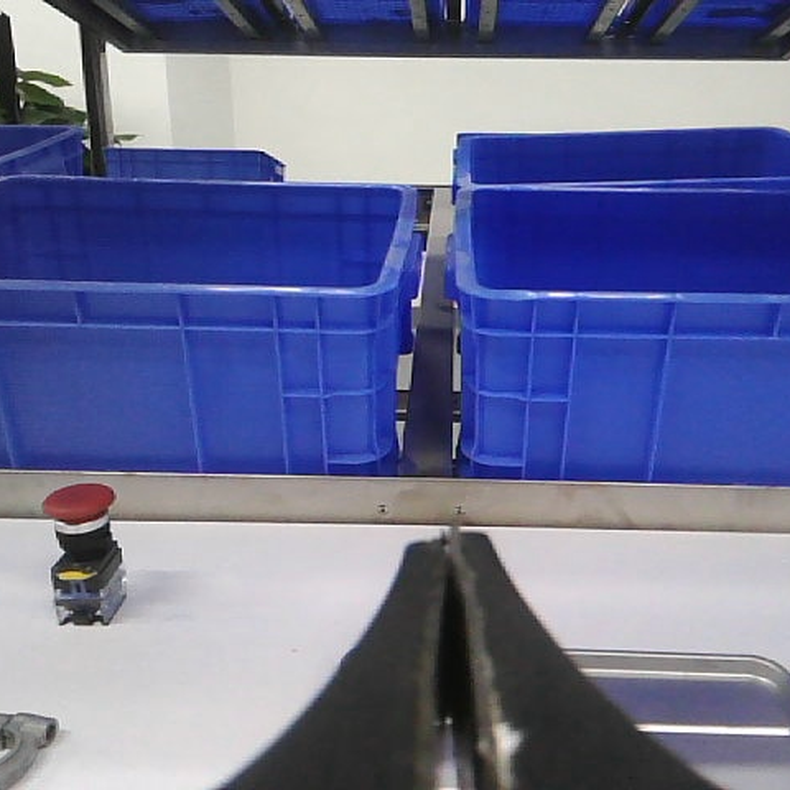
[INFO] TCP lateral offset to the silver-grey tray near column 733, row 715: right by 14 centimeters
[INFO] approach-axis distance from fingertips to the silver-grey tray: 22 centimeters
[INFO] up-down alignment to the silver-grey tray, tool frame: down by 23 centimeters
